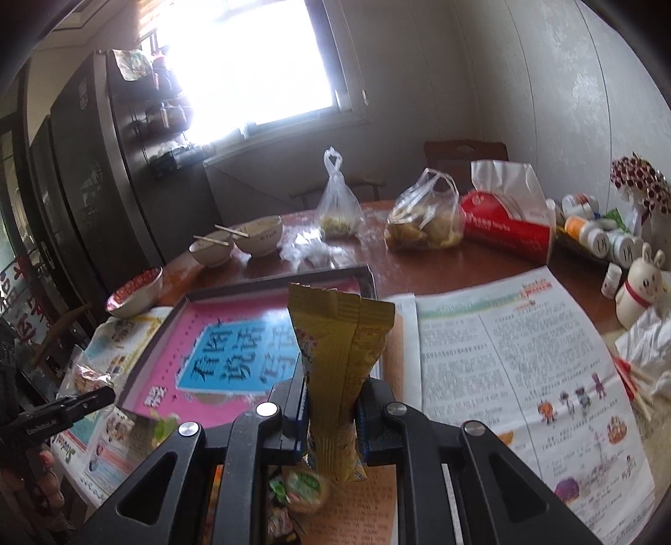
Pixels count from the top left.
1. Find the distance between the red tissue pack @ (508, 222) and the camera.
~33.5 centimetres
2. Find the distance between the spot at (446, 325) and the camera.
~27.0 centimetres
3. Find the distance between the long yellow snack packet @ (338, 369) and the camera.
~8.1 centimetres
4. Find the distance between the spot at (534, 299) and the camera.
~24.8 centimetres
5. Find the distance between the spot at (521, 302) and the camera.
~25.6 centimetres
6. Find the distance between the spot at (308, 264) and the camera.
~42.7 centimetres
